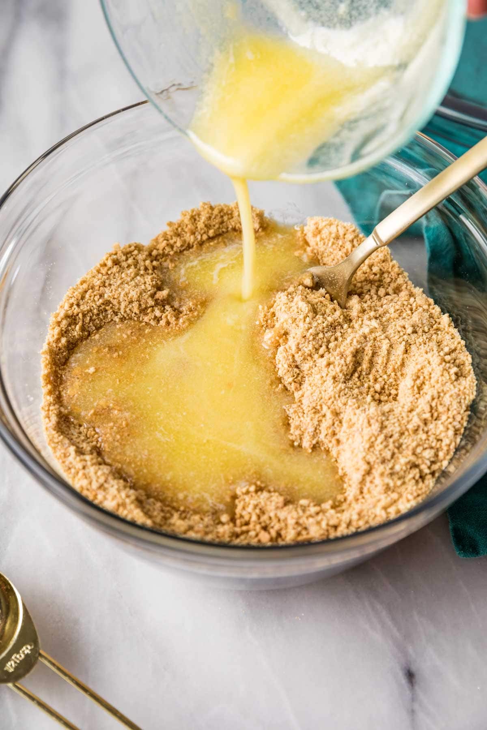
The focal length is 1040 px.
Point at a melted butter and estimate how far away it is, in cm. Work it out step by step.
Position in the image: (199, 389)
Edge pixels: (190, 505), (212, 247)
Apparent size = sqrt((212 - 190)**2 + (505 - 247)**2) = 259 px
Physical size ~ 10.4 cm
Distance = focal length * physical size / apparent size = 1040 * 10.4 / 259 = 41.8 cm
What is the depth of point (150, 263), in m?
0.45
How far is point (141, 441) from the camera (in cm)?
40.4
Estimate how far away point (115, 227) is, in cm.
47.8
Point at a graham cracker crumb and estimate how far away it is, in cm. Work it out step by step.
Position in the image: (319, 357)
Edge pixels: (44, 346), (468, 410)
Apparent size = sqrt((468 - 44)**2 + (410 - 346)**2) = 429 px
Physical size ~ 16.9 cm
Distance = focal length * physical size / apparent size = 1040 * 16.9 / 429 = 41.0 cm
